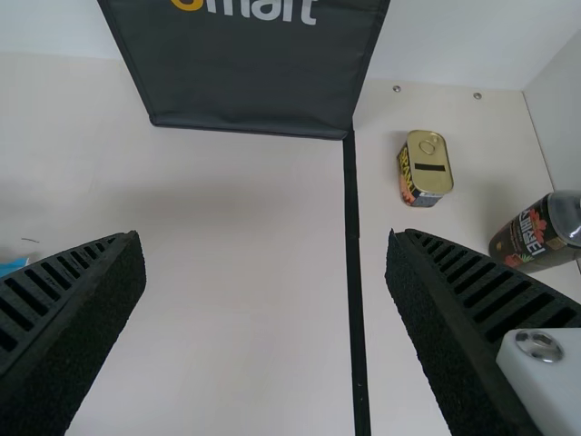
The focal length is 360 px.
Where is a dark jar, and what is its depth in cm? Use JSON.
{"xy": [545, 232], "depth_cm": 38.2}
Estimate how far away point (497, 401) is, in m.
0.06
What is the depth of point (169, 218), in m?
0.47
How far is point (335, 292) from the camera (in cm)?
44.1
